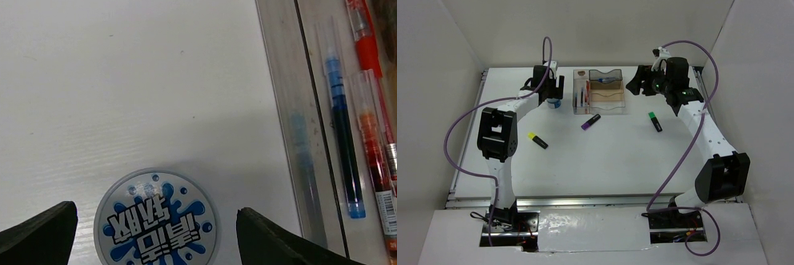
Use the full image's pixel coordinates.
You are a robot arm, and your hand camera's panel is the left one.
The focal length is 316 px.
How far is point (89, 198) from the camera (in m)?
0.23
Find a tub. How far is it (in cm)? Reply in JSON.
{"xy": [156, 231], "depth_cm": 15.7}
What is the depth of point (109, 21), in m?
0.23
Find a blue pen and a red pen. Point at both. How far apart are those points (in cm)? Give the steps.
Blue pen: at (342, 134), depth ≈ 21.7 cm
Red pen: at (378, 94), depth ≈ 21.7 cm
Difference in the image plane ≈ 3.8 cm
Depth difference = 21.7 − 21.7 = 0.0 cm
Straight-line distance = √(difference in the image plane² + depth difference²) = √(3.8² + 0.0²) = 3.8 cm
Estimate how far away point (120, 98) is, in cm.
23.1
